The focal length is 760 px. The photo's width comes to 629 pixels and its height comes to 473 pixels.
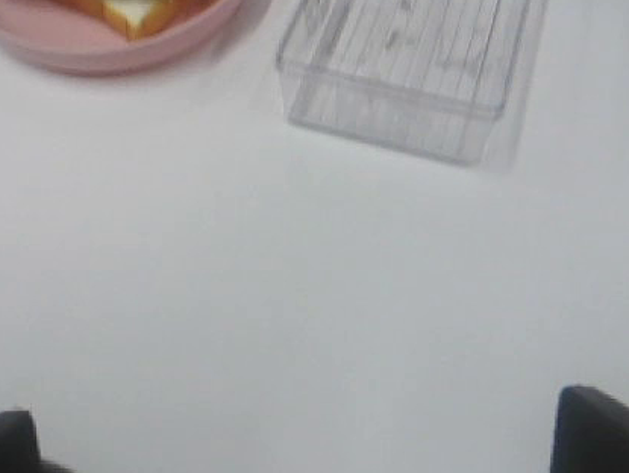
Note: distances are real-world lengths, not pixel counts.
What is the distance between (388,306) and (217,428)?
10.9cm

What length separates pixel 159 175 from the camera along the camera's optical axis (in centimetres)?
44.5

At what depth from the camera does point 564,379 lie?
1.246 ft

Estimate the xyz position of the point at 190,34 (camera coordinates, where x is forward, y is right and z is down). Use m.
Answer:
(0.479, -0.079, -0.128)

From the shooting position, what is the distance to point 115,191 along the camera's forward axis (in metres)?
0.44

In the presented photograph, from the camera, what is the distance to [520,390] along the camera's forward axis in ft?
1.23

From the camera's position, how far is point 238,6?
0.53 meters

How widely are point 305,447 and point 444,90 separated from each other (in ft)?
0.83

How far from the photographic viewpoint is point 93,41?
0.50 meters

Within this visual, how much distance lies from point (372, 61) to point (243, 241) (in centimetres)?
16.4

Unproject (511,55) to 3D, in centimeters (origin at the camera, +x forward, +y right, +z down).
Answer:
(51.0, 12.9, -11.9)

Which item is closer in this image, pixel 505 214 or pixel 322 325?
pixel 322 325

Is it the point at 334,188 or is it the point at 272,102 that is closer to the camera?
the point at 334,188

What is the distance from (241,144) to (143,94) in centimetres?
7.6

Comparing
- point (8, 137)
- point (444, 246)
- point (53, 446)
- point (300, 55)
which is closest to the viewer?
point (53, 446)

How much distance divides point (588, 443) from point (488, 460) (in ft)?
0.86

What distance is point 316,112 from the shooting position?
46.0 cm

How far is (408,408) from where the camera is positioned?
0.37 meters

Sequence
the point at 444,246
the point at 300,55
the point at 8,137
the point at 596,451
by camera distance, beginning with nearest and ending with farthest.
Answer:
the point at 596,451 → the point at 444,246 → the point at 8,137 → the point at 300,55

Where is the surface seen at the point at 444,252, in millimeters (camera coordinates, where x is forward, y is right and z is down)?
(421, 72, 9)

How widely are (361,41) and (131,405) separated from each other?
0.943 feet

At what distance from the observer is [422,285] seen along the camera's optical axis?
40.8 cm

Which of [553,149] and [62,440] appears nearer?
[62,440]
